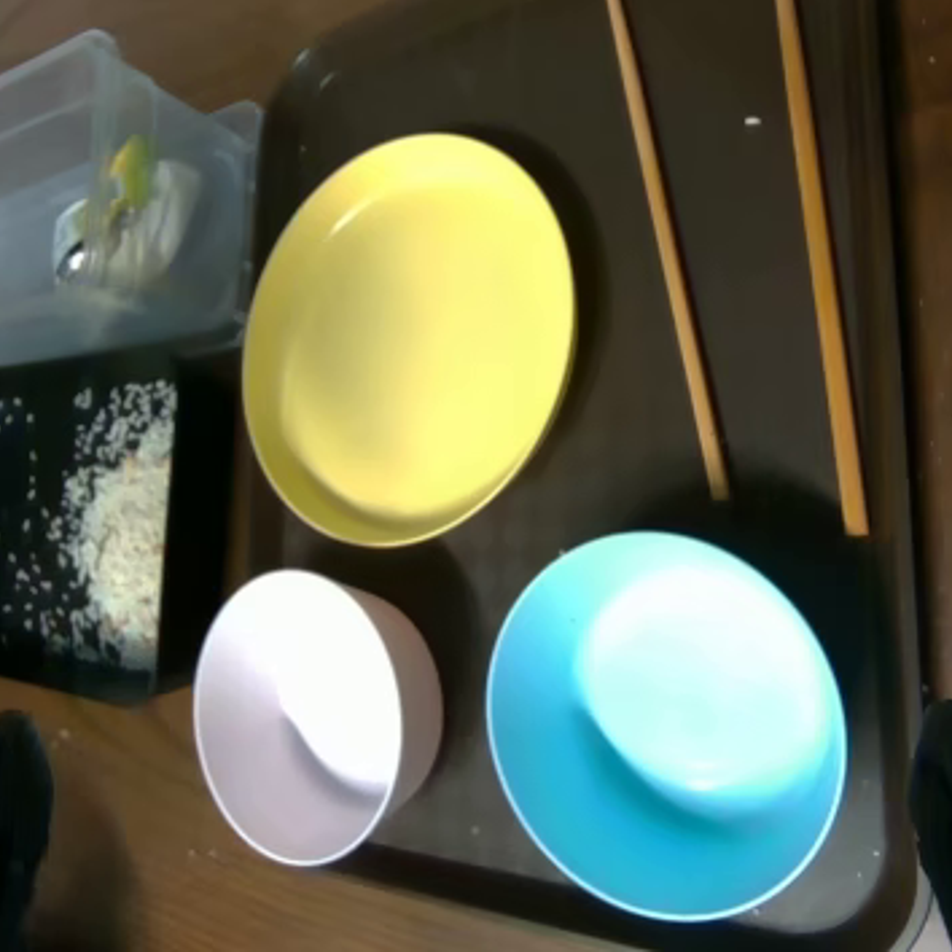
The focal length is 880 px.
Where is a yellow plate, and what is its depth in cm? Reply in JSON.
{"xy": [407, 345], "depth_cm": 40.4}
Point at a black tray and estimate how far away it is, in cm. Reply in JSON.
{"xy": [480, 63], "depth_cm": 39.8}
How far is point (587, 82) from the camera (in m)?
0.36
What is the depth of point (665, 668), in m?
0.32
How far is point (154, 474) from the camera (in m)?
0.50
